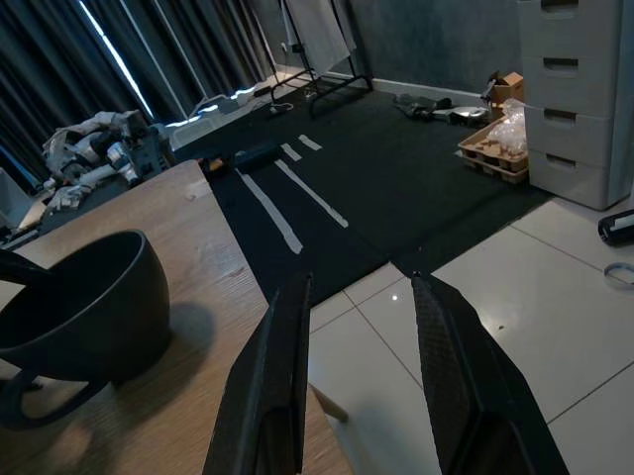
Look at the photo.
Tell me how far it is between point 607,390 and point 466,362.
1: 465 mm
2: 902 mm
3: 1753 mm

2

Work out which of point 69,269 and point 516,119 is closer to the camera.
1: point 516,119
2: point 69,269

2

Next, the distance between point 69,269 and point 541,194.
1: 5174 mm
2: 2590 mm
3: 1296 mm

3

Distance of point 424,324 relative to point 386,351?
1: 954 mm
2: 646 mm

1

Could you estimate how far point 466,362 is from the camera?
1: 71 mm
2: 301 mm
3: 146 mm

1

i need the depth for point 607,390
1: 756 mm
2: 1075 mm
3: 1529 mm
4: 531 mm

1

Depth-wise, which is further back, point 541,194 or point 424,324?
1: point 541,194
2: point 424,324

1

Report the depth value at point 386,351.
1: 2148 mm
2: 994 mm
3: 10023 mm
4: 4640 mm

2

